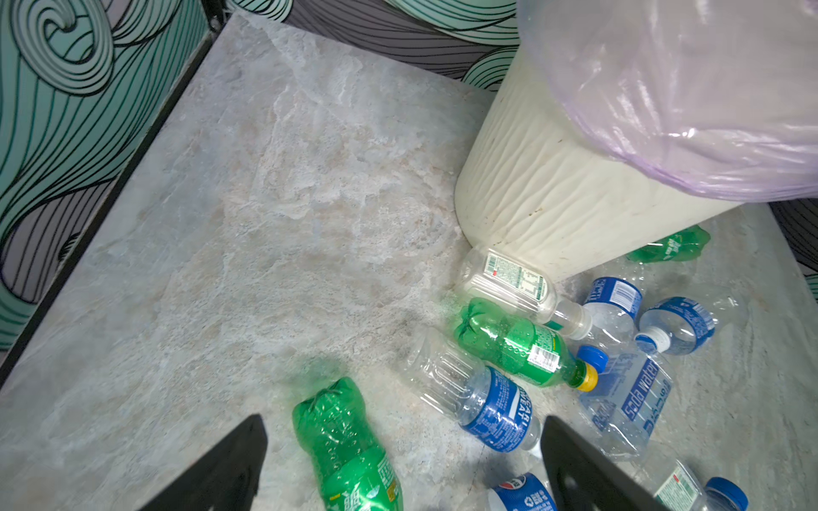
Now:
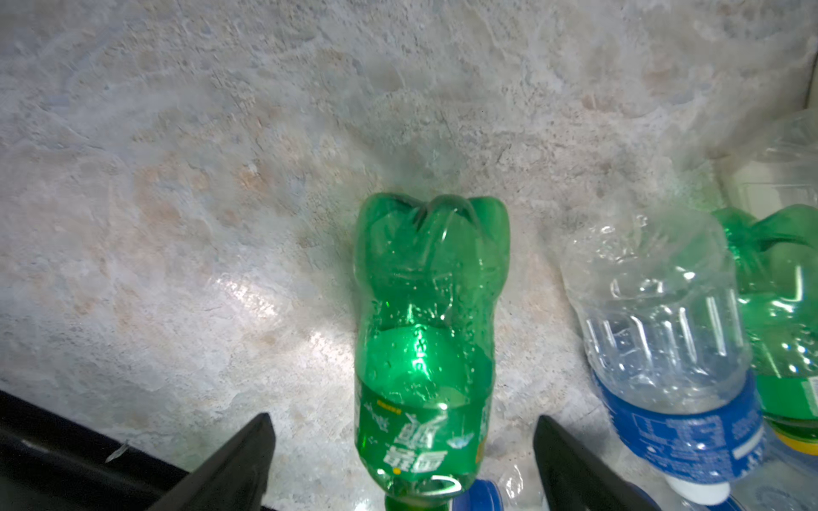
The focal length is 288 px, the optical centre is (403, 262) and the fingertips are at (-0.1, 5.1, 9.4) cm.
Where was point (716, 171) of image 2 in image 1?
[455, 292]
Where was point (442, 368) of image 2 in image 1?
[348, 463]
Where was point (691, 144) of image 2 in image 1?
[436, 290]
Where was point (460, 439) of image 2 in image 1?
[373, 491]
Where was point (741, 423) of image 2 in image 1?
[500, 401]
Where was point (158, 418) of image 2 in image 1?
out of view
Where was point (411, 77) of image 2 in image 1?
[299, 344]
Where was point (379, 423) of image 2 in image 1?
[335, 510]
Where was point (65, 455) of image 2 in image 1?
out of view
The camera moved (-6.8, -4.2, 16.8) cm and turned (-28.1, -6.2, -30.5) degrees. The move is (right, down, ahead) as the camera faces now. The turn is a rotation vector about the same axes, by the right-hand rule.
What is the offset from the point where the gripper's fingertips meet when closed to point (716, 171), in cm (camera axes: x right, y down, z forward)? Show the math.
In image 1: (455, 292)
Lens distortion: small
Corrected for the turn = (455, 292) rotated by (28.1, 6.2, 30.5) degrees = (505, 185)
Shift in x = 505 - 716 = -211 px
Pixels from centre = 505 - 403 = 102 px
Depth = (focal length × move right - pixels from centre × move ahead) / shift = (288 × (-6.8) - 102 × 16.8) / (-211) = (-1958.4 - 1713.6) / (-211) = -3672 / (-211) = 17.4 cm
Right of the camera ≈ 19.0 cm
Down from the camera ≈ -5.2 cm
Offset = (right, down, depth) - fingertips = (19.0, -5.2, 17.4) - (-0.1, 5.1, 9.4) = (19.1, -10.3, 8.0) cm
Would closing now pinch that exact spot? no
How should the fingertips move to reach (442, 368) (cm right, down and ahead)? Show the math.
In image 1: (348, 463)
Lens distortion: small, but non-square pixels can throw off triangulation
Depth by eye ≈ 10.0 cm
Right of the camera ≈ 1.3 cm
Down from the camera ≈ 3.4 cm
Offset = (right, down, depth) - fingertips = (1.3, 3.4, 10.0) - (-0.1, 5.1, 9.4) = (1.4, -1.7, 0.6) cm
Would closing now pinch that exact spot? maybe
